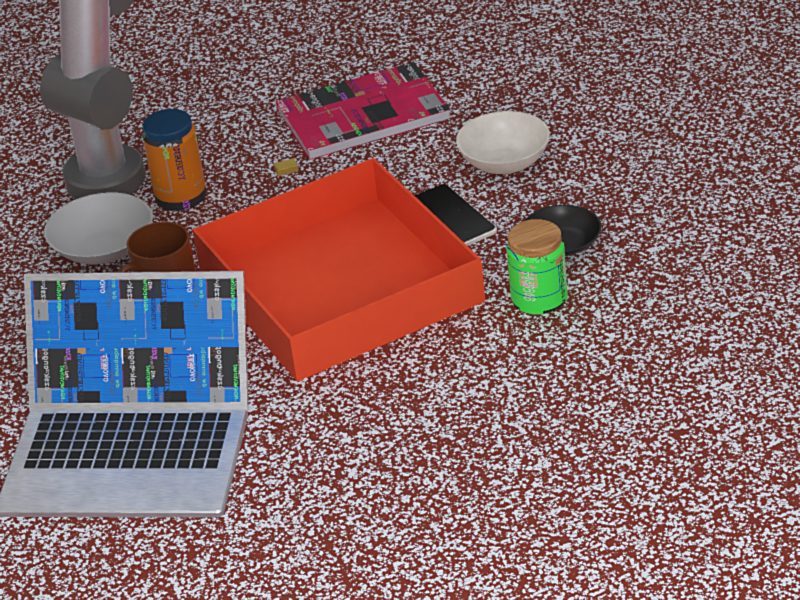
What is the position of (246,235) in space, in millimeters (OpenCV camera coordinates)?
(-226, -95, 3448)

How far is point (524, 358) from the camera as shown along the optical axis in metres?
3.206

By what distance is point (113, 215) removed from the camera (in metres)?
3.548

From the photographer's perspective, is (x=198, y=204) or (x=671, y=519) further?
(x=198, y=204)

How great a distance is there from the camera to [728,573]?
111.85 inches

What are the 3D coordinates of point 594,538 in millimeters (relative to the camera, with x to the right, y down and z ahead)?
(242, 297, 2912)

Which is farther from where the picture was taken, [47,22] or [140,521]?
[47,22]

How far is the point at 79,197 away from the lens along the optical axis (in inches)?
141.98

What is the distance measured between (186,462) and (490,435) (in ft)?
1.319

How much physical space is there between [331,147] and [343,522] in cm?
84.6

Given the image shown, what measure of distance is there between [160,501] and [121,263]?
556mm

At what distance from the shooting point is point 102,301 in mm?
3175

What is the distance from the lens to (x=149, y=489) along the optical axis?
3051 millimetres

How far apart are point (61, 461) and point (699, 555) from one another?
2.813 feet

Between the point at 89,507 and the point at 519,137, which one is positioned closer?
the point at 89,507

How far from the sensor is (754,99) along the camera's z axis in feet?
11.988

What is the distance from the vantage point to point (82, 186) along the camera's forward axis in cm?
359.0
